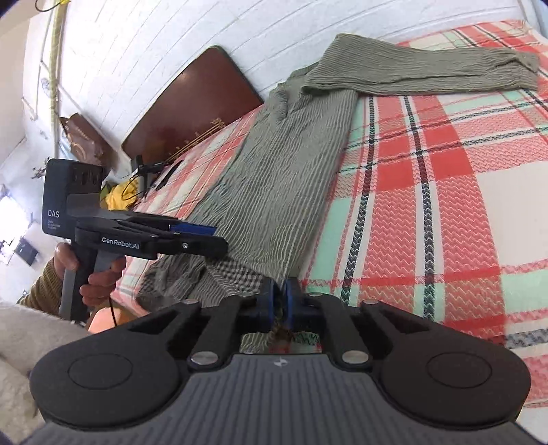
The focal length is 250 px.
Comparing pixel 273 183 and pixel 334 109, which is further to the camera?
pixel 334 109

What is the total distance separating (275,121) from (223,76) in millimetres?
390

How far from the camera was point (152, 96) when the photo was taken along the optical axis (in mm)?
826

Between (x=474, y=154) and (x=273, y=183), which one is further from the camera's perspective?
(x=273, y=183)

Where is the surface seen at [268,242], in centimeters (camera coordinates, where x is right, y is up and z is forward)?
(-1.1, -1.8, 23.8)

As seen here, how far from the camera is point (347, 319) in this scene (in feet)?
0.258

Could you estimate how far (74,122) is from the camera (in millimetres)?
966

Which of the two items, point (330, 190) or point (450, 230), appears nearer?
point (450, 230)

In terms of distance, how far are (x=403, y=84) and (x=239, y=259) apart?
0.316 meters

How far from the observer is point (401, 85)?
29.4 cm

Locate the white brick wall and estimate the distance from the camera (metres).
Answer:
(144, 45), 0.639 metres

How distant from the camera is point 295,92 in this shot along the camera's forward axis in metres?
0.530

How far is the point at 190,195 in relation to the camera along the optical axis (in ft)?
1.796

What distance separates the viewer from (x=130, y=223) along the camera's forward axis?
0.689 feet

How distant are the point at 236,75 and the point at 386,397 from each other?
789 millimetres

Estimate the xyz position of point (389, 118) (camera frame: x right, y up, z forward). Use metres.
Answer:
(0.132, 0.127, 0.275)

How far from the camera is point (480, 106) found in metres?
0.191

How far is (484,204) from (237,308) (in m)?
0.168
